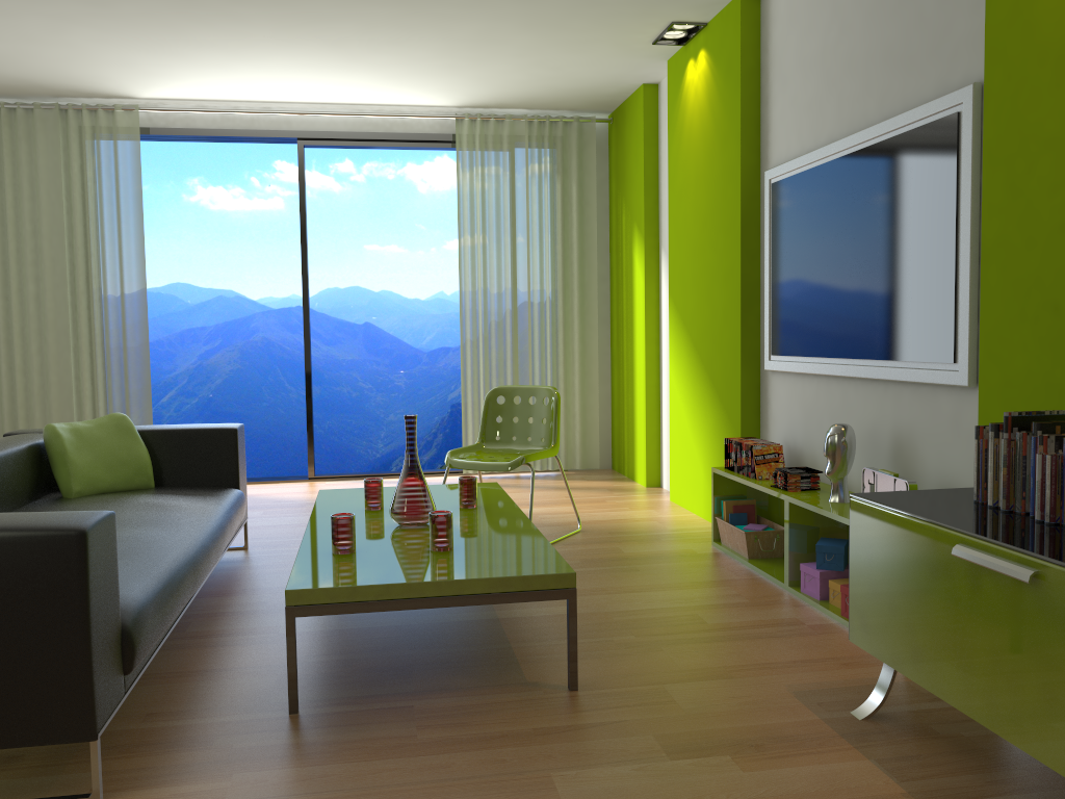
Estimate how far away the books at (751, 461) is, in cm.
419.7
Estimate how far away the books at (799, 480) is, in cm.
379.8
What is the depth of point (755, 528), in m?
4.163
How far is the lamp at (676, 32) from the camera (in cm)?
497.0
